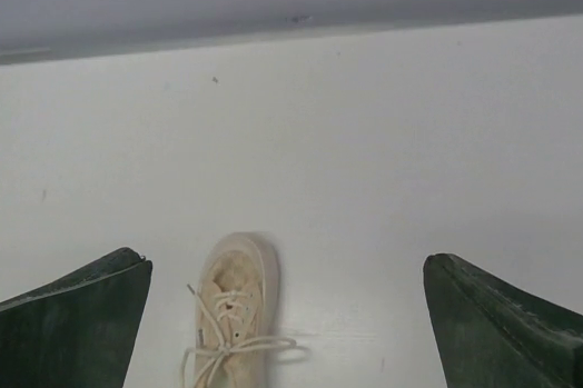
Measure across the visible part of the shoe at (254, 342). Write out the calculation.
Real span ~ 11.8 cm
Opposite edges: (196, 338), (295, 346)
Span in pixels = sqrt((295 - 196)**2 + (346 - 338)**2) = 99 px
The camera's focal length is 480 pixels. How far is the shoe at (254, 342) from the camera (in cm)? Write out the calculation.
Distance from the camera = focal length * real span / span in pixels = 480 * 11.8 / 99 = 57.2 cm
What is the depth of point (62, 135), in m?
0.791
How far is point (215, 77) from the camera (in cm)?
76.0
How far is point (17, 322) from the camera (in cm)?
8.5
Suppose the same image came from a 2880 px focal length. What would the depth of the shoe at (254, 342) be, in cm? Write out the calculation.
Distance from the camera = focal length * real span / span in pixels = 2880 * 11.8 / 99 = 343.3 cm
